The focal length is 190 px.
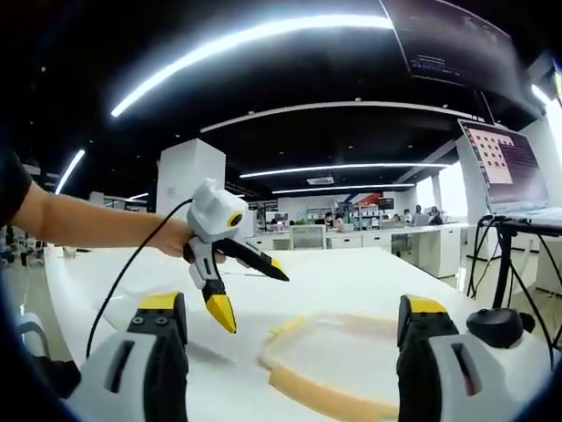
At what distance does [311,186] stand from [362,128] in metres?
2.359

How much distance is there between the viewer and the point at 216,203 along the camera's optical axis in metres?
0.246

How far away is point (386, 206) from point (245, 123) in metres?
4.180

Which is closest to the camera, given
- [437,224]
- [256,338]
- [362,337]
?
[362,337]

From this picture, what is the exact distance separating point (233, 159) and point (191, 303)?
4.592 meters

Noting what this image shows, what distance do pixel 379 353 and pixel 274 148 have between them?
14.025ft

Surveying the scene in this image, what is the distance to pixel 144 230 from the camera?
0.235 meters

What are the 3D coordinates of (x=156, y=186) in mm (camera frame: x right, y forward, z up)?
(-2827, 3663, 561)

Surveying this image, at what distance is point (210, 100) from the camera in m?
2.470

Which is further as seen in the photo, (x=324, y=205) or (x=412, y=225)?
(x=324, y=205)

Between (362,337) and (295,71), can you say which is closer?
(362,337)

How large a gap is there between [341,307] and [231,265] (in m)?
0.572

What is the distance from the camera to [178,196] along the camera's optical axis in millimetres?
3207

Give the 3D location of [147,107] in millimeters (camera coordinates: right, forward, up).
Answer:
(-2213, 2222, 1687)

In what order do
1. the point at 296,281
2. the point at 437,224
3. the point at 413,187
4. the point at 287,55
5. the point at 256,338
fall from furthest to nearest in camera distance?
the point at 413,187, the point at 437,224, the point at 287,55, the point at 296,281, the point at 256,338

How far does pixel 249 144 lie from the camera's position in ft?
12.946

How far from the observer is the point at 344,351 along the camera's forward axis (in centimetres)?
18.2

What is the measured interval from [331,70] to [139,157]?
174.08 inches

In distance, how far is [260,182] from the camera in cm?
546.4

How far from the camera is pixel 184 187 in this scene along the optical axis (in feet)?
10.458

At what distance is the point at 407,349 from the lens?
0.178 ft

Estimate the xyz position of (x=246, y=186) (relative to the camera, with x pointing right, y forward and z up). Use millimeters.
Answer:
(-1015, 5554, 719)

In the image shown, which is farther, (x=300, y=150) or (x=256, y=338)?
(x=300, y=150)
